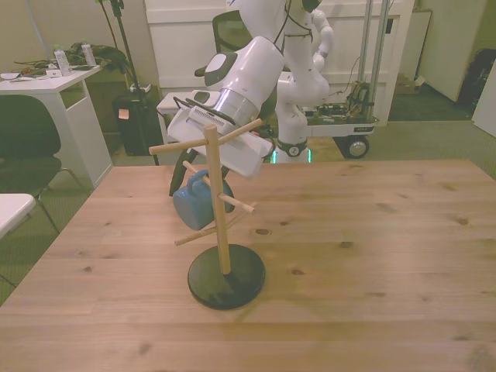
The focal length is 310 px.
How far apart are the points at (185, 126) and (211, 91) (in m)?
0.111
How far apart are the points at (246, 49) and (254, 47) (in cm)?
1.8
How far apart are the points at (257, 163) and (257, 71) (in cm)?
16.9
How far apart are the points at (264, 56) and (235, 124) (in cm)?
13.5
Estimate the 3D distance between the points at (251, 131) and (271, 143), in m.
0.047
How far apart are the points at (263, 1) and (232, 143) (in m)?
0.360
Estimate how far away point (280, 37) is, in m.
0.728
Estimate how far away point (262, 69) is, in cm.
56.1
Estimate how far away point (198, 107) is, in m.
0.587
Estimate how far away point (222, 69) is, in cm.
59.7
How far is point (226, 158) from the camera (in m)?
0.562
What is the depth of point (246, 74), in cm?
56.0
